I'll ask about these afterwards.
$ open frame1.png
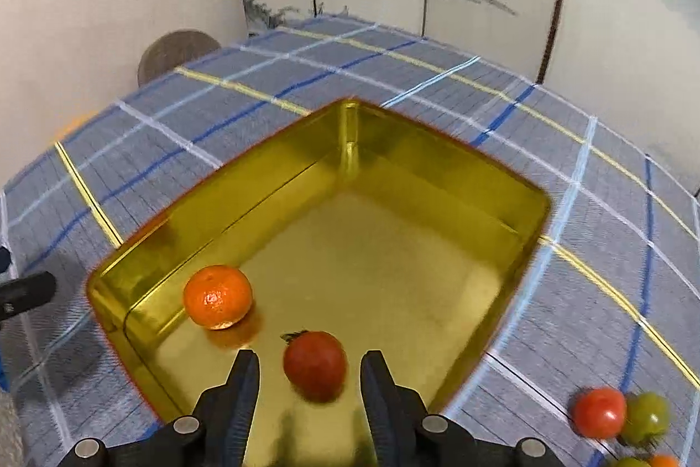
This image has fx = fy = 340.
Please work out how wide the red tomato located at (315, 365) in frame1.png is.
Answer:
about 0.031 m
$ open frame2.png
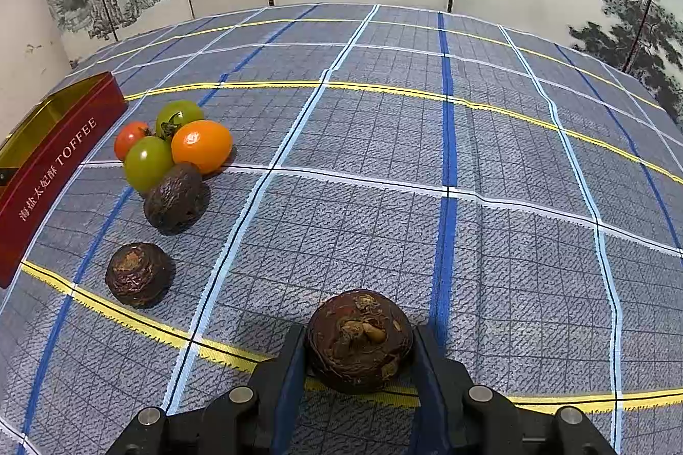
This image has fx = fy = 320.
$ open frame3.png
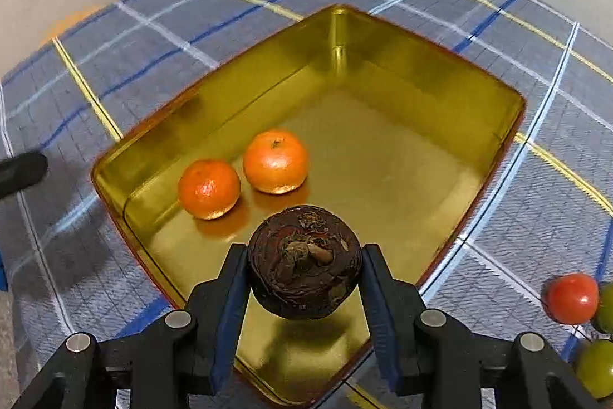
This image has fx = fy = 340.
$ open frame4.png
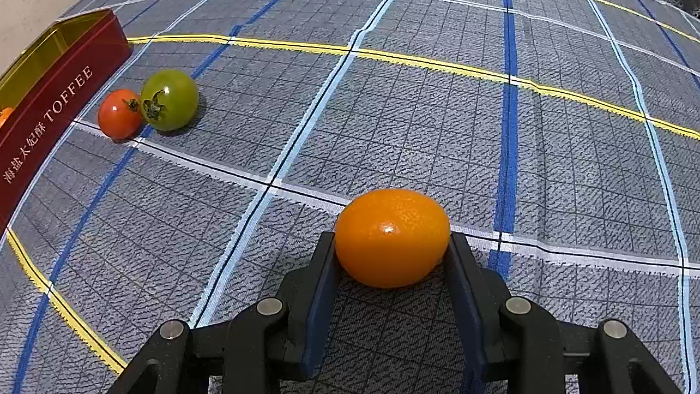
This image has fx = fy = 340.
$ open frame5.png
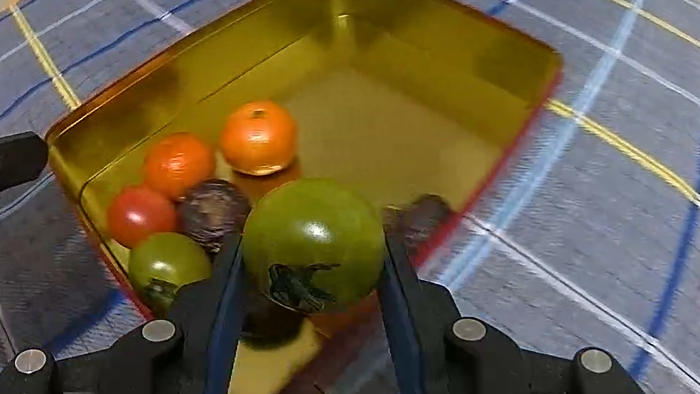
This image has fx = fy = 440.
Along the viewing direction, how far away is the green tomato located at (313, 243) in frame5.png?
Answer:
about 0.099 m
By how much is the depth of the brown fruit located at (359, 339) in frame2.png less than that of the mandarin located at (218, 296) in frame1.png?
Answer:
0.069 m
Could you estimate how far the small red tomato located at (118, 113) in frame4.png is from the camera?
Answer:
about 0.151 m
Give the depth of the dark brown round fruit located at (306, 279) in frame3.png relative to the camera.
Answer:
about 0.100 m
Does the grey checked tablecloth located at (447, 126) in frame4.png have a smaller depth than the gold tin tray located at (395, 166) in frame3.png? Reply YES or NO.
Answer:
YES
